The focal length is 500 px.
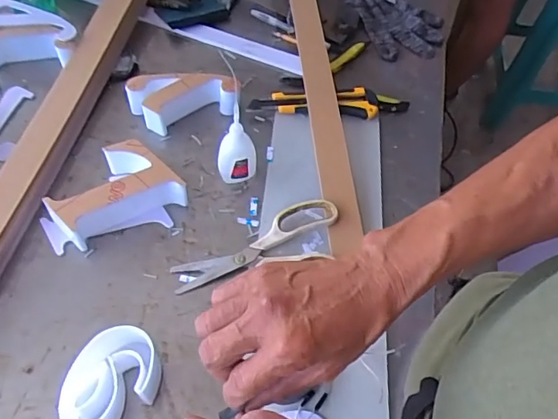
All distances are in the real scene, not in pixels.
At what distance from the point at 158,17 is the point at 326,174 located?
0.377 meters

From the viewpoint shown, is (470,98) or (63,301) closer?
(63,301)

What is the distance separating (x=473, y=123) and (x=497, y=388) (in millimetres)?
1587

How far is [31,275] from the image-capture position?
0.516 m

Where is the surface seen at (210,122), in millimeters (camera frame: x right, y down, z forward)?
(-88, -112, 647)

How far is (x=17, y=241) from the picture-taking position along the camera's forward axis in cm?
53.7

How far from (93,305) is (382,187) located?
13.86 inches

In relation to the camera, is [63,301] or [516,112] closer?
[63,301]

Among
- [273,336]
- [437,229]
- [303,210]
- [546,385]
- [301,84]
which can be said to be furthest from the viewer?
[301,84]

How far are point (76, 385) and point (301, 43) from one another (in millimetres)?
537

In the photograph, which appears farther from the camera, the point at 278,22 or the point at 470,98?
the point at 470,98

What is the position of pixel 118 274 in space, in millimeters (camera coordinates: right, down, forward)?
(-167, 67, 524)

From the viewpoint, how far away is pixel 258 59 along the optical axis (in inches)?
28.37

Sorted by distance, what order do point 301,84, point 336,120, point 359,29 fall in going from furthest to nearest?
point 359,29 > point 301,84 > point 336,120

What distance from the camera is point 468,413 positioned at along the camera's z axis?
0.286 metres

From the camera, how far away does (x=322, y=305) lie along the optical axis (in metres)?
0.308

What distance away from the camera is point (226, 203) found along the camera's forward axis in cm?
58.0

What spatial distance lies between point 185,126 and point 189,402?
33.6 centimetres

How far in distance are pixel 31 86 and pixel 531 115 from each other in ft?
5.087

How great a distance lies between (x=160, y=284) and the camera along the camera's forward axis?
0.518 m

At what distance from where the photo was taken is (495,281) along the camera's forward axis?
41.6 centimetres

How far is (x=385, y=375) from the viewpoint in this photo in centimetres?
46.4

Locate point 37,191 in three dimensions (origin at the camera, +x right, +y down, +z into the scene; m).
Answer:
(-0.273, -0.020, 0.568)
